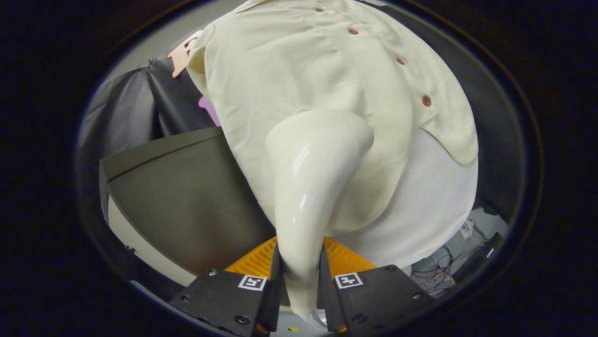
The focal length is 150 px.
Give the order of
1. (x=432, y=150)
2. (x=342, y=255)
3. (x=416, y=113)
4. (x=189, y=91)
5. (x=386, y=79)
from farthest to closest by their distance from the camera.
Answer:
(x=189, y=91) > (x=432, y=150) > (x=416, y=113) > (x=386, y=79) > (x=342, y=255)

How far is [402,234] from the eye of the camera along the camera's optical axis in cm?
18.8

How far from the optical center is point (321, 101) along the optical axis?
148mm

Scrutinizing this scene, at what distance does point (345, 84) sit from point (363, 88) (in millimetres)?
22

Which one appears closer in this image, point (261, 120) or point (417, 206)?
point (261, 120)

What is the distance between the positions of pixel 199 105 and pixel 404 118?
670mm

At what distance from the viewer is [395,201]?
0.606 ft

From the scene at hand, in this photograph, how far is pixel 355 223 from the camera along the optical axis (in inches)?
7.22

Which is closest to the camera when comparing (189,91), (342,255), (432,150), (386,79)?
(342,255)

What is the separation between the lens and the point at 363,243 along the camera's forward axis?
19.8 centimetres

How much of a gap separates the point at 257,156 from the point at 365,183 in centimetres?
13.3

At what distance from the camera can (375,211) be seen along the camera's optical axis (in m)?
0.177

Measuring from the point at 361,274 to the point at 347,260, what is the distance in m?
0.029

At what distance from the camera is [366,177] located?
6.69 inches

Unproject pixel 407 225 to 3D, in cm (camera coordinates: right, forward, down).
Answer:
(16.4, 18.6, 9.1)

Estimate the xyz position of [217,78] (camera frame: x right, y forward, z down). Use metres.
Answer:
(-0.113, 0.142, -0.147)

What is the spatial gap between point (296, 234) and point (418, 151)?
0.201 m

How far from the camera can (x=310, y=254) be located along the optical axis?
0.330ft

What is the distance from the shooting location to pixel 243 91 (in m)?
0.147

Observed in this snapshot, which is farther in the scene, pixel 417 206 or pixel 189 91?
pixel 189 91

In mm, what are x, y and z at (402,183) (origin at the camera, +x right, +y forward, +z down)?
(138, 179, 13)

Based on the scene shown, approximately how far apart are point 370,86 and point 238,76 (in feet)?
0.523

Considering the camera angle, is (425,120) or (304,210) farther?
(425,120)
